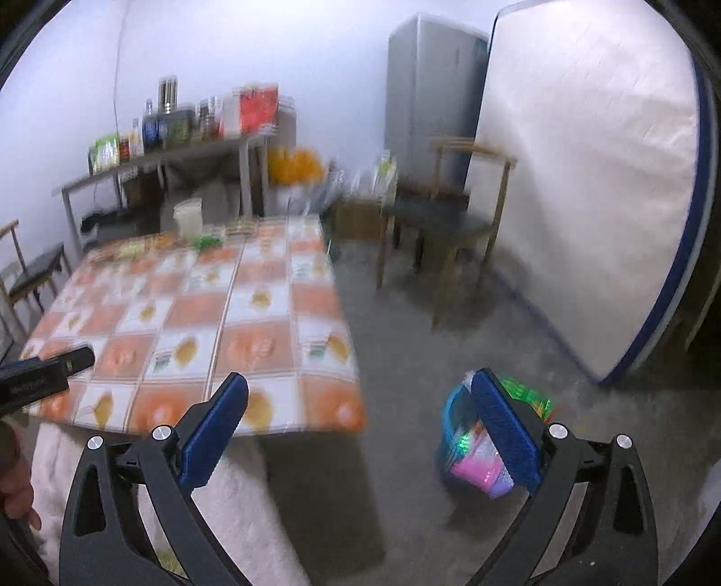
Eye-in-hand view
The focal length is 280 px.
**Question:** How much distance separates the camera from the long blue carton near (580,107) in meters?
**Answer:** No long blue carton visible

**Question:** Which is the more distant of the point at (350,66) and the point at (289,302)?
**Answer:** The point at (350,66)

